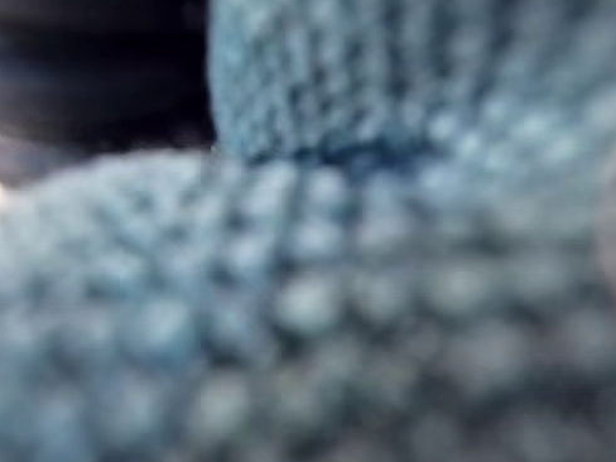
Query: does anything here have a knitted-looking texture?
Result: yes, the bluish material
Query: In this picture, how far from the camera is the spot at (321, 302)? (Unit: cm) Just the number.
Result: 4
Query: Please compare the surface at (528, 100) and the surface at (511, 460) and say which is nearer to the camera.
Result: surface at (511, 460)
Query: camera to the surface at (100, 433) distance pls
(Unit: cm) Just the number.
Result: 3
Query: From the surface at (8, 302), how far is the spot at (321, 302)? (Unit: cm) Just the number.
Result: 4
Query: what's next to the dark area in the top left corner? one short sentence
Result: a raised part of the blue-grey knitted material is to the right of the dark area.
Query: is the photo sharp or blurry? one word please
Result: blurry
